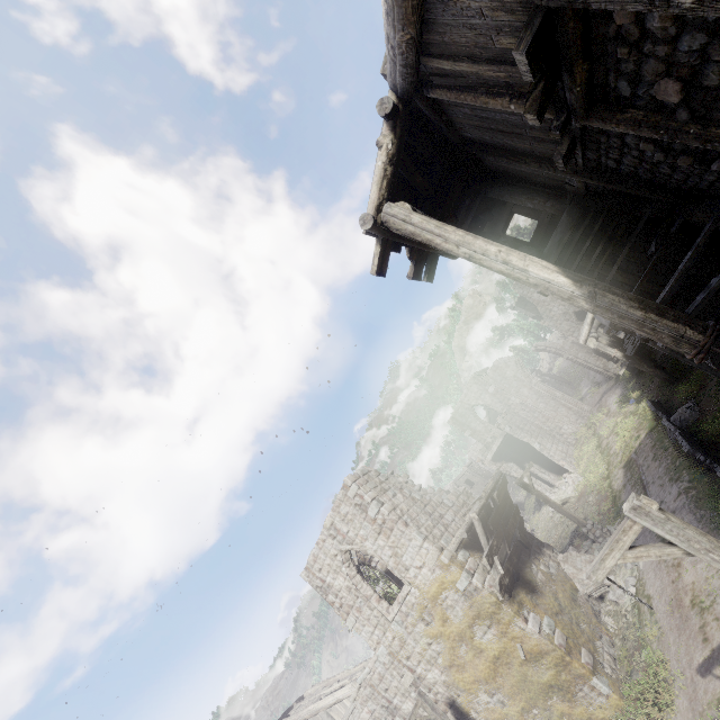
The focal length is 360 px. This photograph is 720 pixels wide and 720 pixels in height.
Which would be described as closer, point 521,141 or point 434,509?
point 521,141

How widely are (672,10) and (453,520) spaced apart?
16.8 meters

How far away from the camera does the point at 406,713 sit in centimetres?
1636

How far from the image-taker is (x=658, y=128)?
166 inches

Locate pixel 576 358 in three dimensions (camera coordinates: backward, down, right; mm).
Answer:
(-31688, -149, 19062)

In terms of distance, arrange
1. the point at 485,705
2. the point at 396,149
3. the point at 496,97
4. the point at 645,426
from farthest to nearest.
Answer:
the point at 645,426 > the point at 485,705 > the point at 396,149 > the point at 496,97

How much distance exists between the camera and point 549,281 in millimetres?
5176

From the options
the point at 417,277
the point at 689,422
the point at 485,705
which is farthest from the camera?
the point at 689,422

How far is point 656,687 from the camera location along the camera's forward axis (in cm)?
951

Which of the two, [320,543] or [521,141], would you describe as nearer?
[521,141]

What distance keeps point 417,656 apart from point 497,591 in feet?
16.2

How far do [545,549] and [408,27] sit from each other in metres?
19.5

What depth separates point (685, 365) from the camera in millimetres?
18938

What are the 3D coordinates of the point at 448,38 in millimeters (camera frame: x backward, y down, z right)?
(-4352, -3882, 1067)

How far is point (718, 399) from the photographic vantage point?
1490 cm

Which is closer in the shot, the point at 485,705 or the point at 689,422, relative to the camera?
the point at 485,705

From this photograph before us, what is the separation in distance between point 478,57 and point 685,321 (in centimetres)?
414

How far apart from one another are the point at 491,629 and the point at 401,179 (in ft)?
49.0

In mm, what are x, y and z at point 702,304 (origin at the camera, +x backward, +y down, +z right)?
(-5363, -830, 5103)

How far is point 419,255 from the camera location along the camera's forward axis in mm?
9195

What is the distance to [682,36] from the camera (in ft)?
9.71

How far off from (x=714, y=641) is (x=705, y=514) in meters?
4.18

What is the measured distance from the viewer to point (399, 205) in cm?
660
